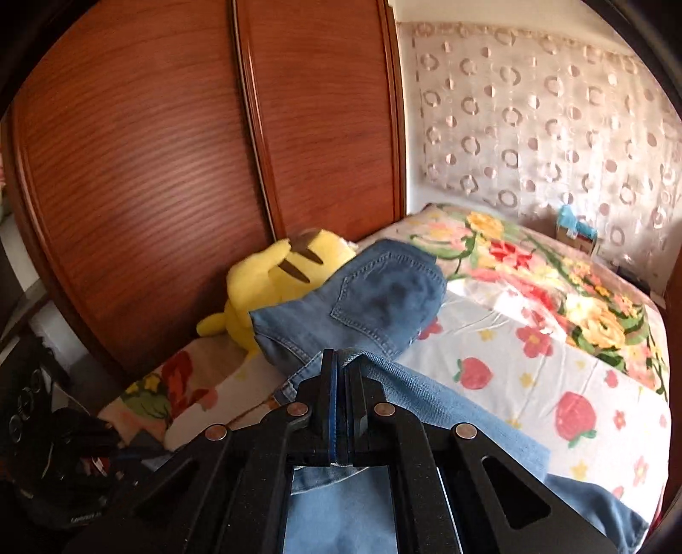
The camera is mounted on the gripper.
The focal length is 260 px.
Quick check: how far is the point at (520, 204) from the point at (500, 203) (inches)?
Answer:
6.2 in
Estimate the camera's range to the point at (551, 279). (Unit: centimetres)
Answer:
85.7 cm
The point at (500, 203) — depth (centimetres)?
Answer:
160.0 cm
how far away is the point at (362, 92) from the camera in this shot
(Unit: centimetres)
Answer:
78.3 cm
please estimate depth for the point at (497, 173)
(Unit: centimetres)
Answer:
149.8 cm
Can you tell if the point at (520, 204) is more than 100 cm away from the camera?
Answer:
Yep
